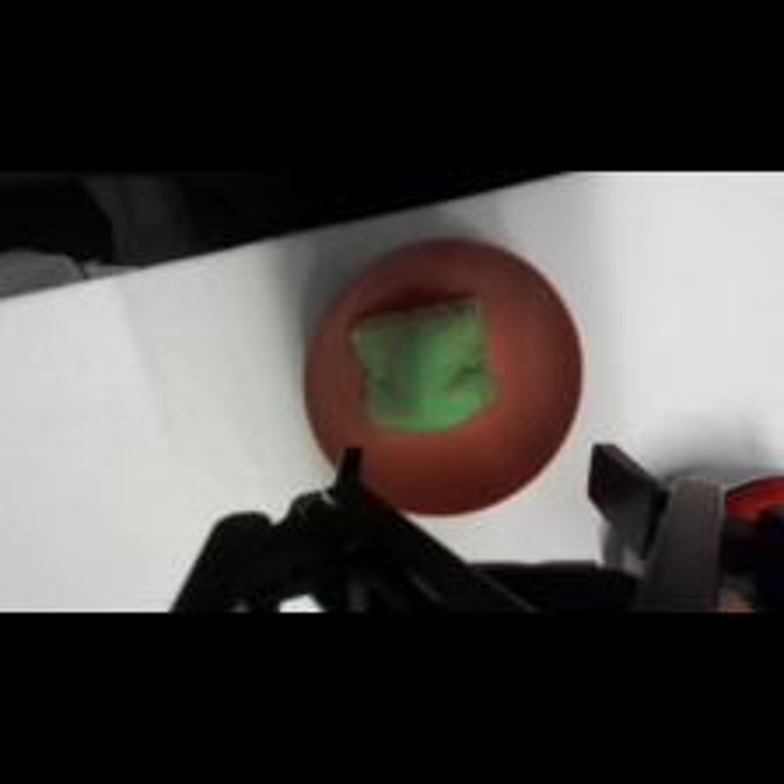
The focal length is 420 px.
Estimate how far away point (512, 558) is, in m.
0.358
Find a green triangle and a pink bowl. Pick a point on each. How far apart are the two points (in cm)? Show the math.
Green triangle: pixel (421, 365), depth ≈ 27.7 cm
Pink bowl: pixel (526, 446), depth ≈ 29.3 cm
Gap across the image ≈ 9.2 cm
Depth gap = 29.3 - 27.7 = 1.6 cm
Distance = √(gap across the image² + depth gap²) = √(9.2² + 1.6²) = 9.3 cm
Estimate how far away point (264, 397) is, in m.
0.311
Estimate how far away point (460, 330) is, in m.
0.286
